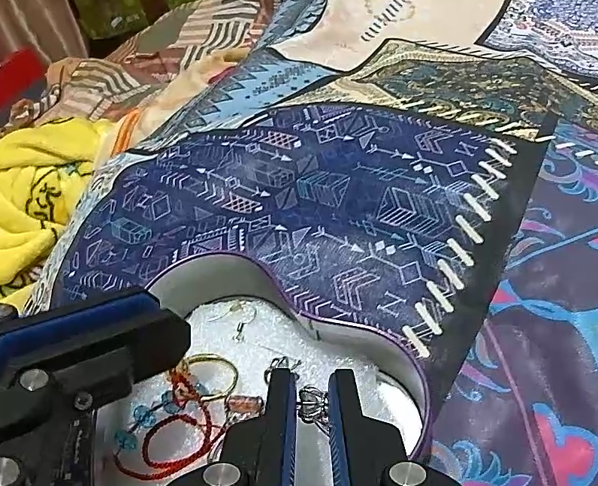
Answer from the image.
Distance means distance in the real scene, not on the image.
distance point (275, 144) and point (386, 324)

About 0.112 m

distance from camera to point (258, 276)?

About 0.153 m

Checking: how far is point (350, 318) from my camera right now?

About 0.164 m

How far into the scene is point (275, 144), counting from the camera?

About 0.230 m

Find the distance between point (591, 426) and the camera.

About 0.119 m

